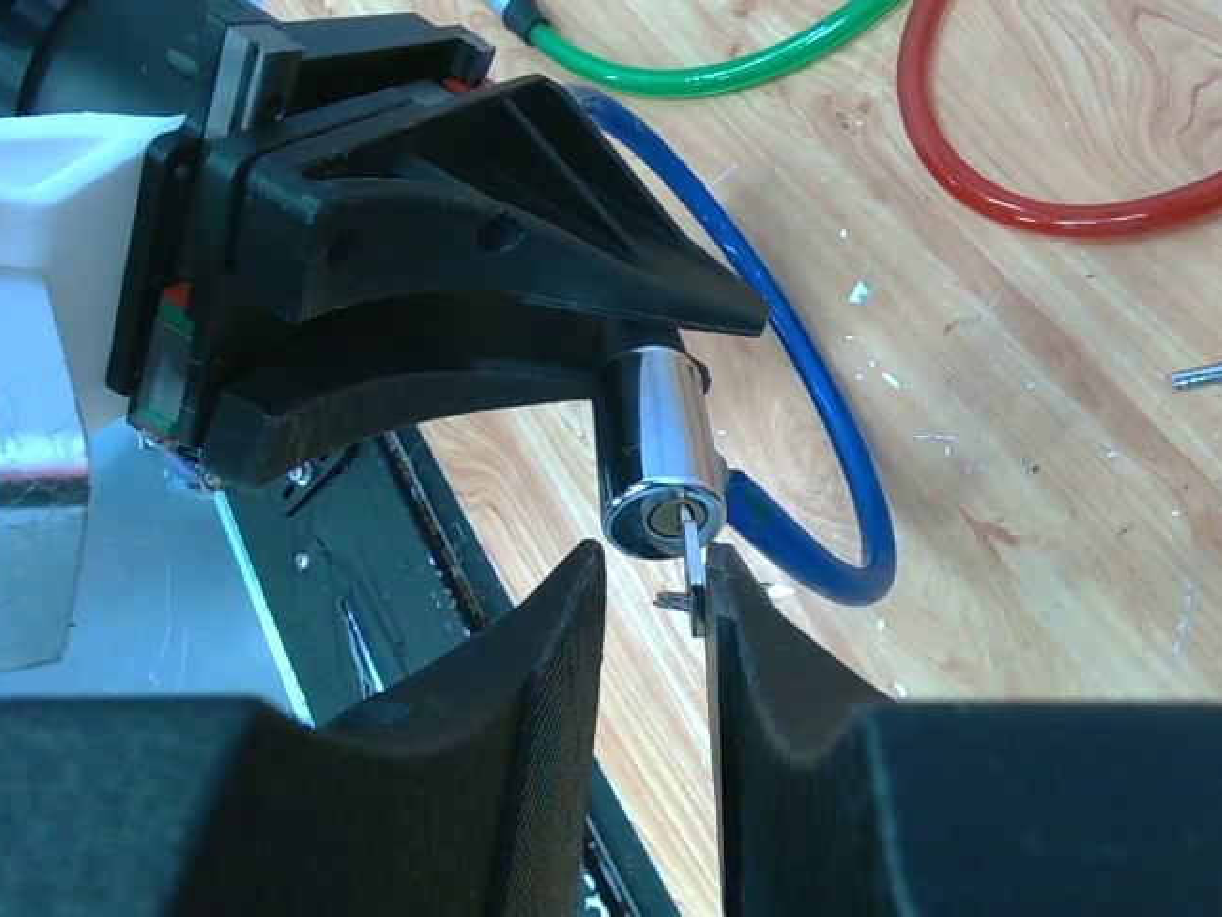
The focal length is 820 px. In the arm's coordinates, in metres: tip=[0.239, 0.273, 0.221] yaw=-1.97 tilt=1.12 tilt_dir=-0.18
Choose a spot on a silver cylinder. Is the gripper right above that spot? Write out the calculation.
Silver cylinder: at (661, 472)
Where the gripper would land: (794, 581)
Offset right in the image ≈ 0.000 m
Offset up in the image ≈ 0.016 m
Image right, in the arm's axes = (cos(yaw), sin(yaw)) = (cos(-1.97), sin(-1.97)) = (-0.389, -0.921)
Image up, in the arm's axes = (-sin(yaw), cos(yaw)) = (0.921, -0.389)
Move = offset right × image right + offset up × image up = 0.000 × (-0.389, -0.921) + 0.016 × (0.921, -0.389) = (0.015, -0.006) m
New position = tip + move = (0.239, 0.273) + (0.015, -0.006) = (0.254, 0.267) m
Length of the move = √(0.015² + (-0.006)²) = 0.016 m
Lined up (within 0.02 m)? 0.016 < 0.02, so yes
